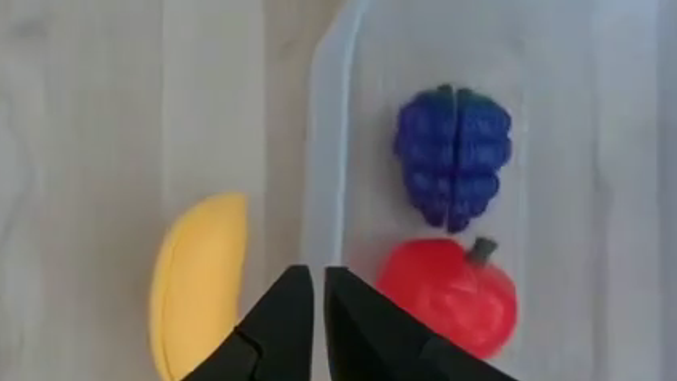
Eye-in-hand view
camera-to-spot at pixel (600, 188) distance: 12.0 in.
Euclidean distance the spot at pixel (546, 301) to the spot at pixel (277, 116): 6.8 in.
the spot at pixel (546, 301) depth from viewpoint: 11.3 in.
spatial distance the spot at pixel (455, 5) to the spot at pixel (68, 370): 9.8 in.
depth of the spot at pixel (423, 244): 9.0 in.
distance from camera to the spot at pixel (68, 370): 7.8 in.
